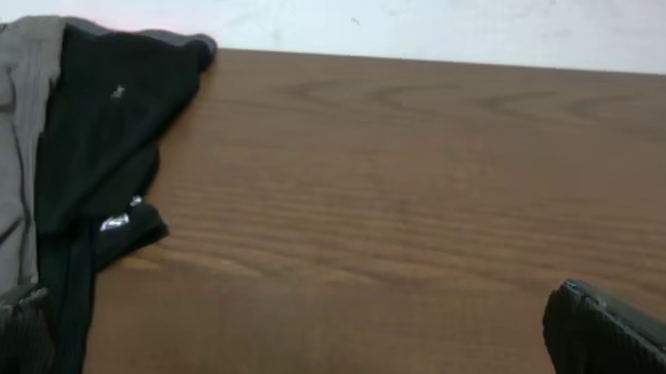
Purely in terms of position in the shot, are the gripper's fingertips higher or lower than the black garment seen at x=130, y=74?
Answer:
lower
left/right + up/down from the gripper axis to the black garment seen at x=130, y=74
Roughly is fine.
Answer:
left 0.17 m; down 0.10 m
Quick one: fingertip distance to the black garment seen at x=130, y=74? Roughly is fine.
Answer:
0.44 m
